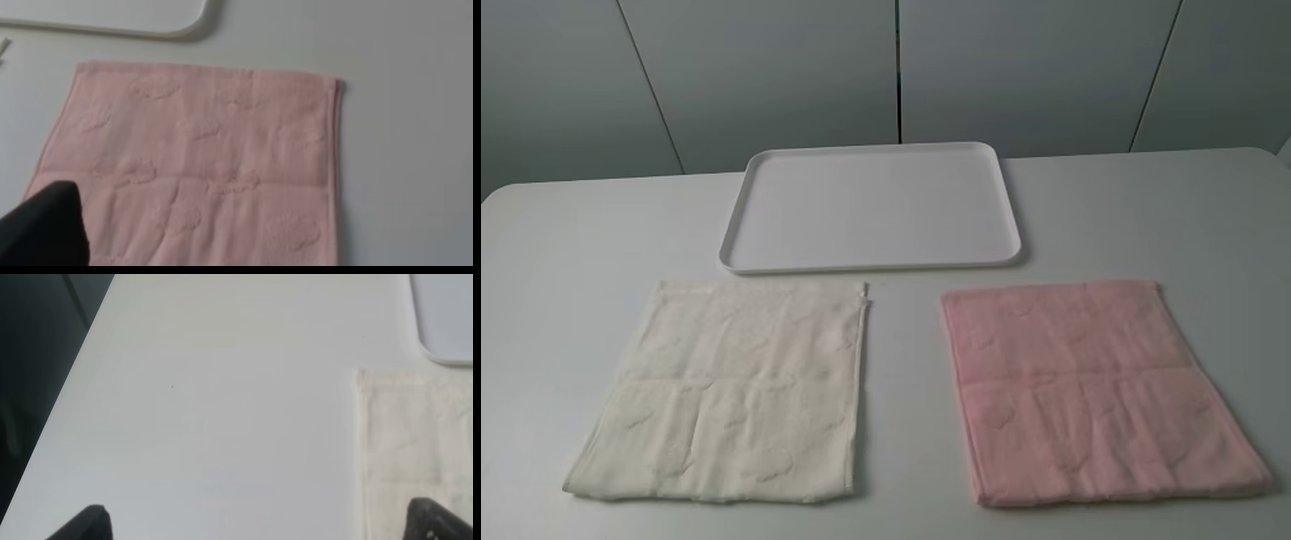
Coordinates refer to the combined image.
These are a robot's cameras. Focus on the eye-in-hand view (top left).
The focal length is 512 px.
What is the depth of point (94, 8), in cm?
52.7
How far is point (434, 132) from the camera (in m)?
0.427
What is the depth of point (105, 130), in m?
0.430
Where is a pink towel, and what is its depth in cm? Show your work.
Pixel: (197, 155)
Endpoints: (38, 163), (337, 165)
Span in pixels = sqrt((337 - 38)^2 + (165 - 163)^2) = 299 px
True span: about 23.6 cm
Distance = focal length * true span / span in pixels = 512 * 23.6 / 299 = 40.4 cm
